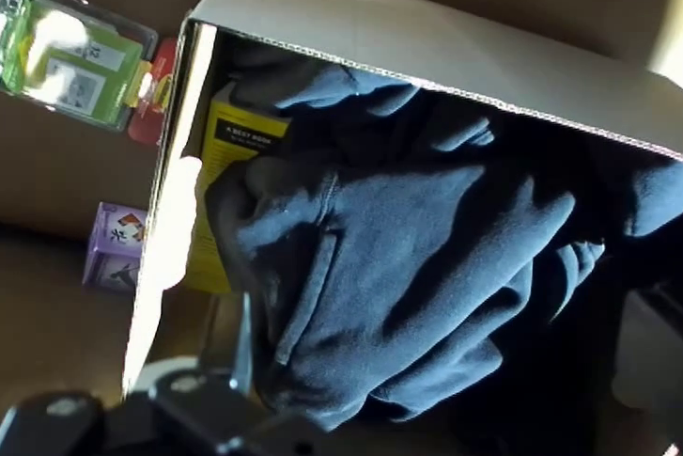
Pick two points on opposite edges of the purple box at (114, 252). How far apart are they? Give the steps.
Real span: about 8.2 cm
Opposite edges: (108, 288), (122, 205)
Apparent span = sqrt((122 - 108)^2 + (288 - 205)^2) = 84 px
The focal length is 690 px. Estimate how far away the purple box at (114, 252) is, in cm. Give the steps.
Depth = focal length * real span / apparent span = 690 * 8.2 / 84 = 67.4 cm
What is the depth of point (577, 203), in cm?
48.2
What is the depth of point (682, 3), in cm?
62.5
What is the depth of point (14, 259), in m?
0.664
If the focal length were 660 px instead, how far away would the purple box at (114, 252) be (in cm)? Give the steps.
Depth = focal length * real span / apparent span = 660 * 8.2 / 84 = 64.4 cm
